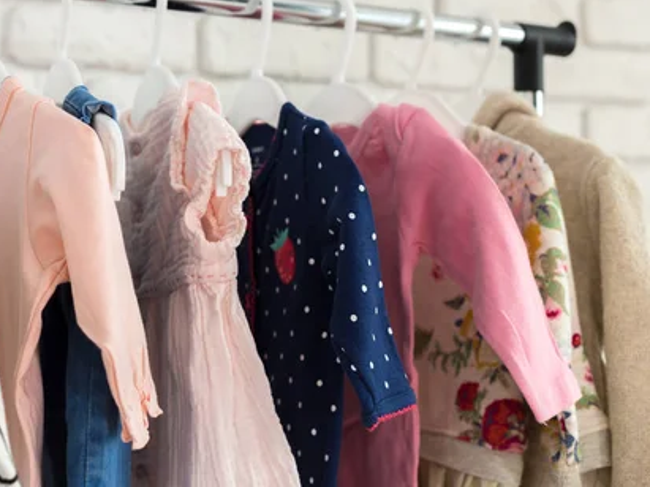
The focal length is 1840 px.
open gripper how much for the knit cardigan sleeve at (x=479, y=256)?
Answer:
0.08 metres
